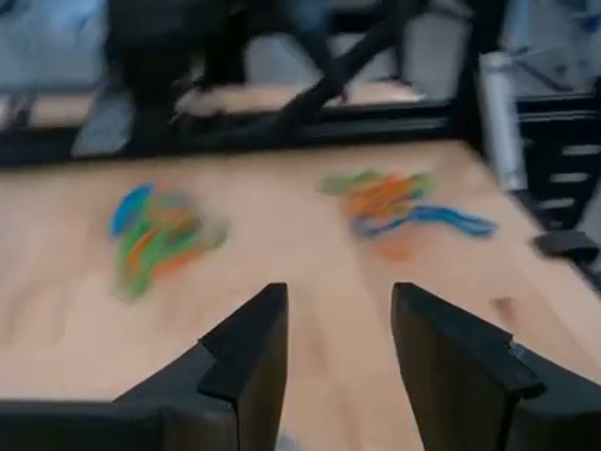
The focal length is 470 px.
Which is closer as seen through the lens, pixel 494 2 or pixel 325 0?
pixel 494 2

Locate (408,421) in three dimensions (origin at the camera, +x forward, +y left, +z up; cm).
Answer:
(29.1, -6.8, -12.3)

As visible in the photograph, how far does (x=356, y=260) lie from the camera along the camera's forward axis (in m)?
0.403

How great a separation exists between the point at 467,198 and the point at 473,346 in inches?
17.00

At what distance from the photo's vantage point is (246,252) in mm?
407

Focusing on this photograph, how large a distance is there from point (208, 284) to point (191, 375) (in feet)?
1.052

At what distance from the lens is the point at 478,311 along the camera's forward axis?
36.3 cm

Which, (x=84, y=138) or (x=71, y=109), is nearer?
(x=84, y=138)

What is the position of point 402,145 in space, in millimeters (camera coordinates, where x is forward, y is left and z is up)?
(557, -121, 95)

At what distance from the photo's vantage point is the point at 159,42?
0.426 metres

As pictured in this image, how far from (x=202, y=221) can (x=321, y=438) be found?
0.738 ft

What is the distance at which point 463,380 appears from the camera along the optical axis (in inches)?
2.84

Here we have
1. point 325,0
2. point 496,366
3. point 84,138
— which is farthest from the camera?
point 325,0

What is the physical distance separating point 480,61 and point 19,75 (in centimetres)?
292.5

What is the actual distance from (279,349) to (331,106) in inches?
20.95

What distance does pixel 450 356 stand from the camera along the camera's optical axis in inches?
3.01

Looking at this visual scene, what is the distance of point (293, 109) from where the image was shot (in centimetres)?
52.3

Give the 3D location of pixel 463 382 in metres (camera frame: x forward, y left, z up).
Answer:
(0.072, -0.025, -0.024)

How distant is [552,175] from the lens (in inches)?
24.46

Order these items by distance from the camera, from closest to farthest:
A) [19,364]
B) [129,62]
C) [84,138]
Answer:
[19,364] < [129,62] < [84,138]

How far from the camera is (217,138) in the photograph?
1.702 feet

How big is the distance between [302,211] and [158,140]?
183 mm
